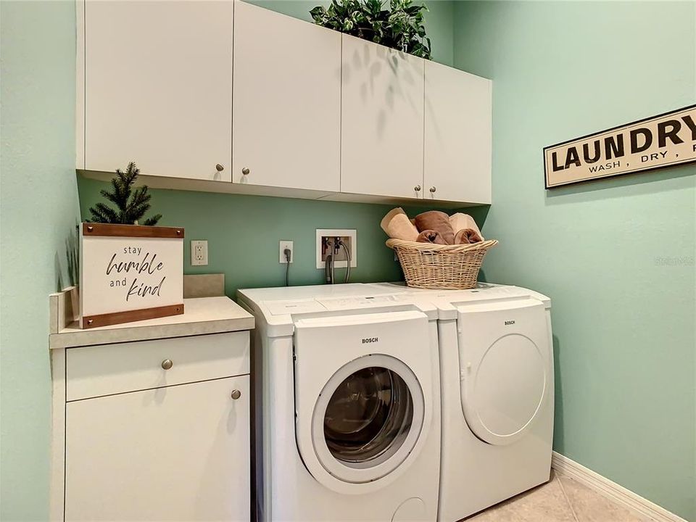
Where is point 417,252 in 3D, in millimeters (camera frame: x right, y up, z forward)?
(349, 42, 1806)

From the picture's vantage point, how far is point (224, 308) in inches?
54.5

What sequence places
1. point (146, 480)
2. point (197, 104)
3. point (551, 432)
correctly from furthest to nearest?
point (551, 432), point (197, 104), point (146, 480)

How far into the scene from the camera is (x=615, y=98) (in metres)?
1.55

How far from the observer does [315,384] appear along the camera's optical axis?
1.14 m

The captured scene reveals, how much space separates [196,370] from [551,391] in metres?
1.50

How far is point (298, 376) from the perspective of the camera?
113cm

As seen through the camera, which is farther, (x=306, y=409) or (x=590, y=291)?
(x=590, y=291)

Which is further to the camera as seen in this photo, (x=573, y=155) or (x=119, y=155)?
(x=573, y=155)

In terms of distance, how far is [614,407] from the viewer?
5.23 feet

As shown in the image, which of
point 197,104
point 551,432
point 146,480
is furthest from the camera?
point 551,432

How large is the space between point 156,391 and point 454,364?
104 centimetres

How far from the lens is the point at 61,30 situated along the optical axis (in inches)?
42.4

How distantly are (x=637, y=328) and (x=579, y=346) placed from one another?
0.27 m

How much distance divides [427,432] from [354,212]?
125 centimetres

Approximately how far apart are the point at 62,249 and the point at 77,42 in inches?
27.4

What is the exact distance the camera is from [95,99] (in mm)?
1230

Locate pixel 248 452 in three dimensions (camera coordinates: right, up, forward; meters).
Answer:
(-0.34, -0.65, 1.24)

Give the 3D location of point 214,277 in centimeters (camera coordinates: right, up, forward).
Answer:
(-64, -8, 175)

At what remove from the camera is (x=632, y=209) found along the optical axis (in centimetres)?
151

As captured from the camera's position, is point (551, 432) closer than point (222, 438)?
No

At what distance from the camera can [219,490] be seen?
1.19 meters

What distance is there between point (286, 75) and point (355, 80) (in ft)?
1.13
